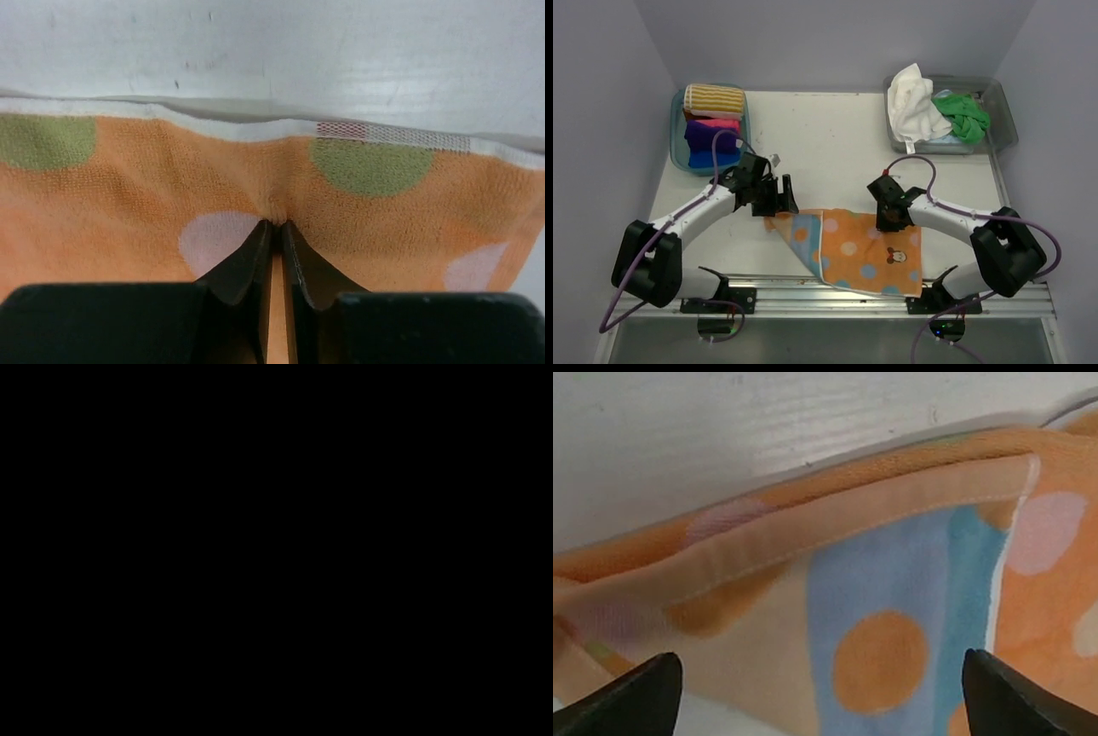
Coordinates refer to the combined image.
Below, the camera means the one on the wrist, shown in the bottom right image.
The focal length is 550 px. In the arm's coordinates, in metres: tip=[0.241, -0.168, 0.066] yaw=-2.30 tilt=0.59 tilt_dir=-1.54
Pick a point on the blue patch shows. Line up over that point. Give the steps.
Blue patch shows: pixel (887, 576)
Spot straight below the gripper: (765, 580)
Offset right in the picture ≈ 0.052 m
Offset up in the picture ≈ -0.011 m
Picture right, in the arm's axes = (cos(yaw), sin(yaw)) = (cos(-2.30), sin(-2.30)) = (-0.666, -0.746)
Picture up, in the arm's axes = (-sin(yaw), cos(yaw)) = (0.746, -0.666)
Move = offset right × picture right + offset up × picture up = 0.052 × (-0.666, -0.746) + (-0.011) × (0.746, -0.666) = (-0.043, -0.031) m
New position = tip + move = (0.241, -0.168) + (-0.043, -0.031) = (0.198, -0.199) m
Length of the move = √((-0.043)² + (-0.031)²) = 0.053 m
Already lined up (within 0.02 m)? 0.053 ≥ 0.02, so no
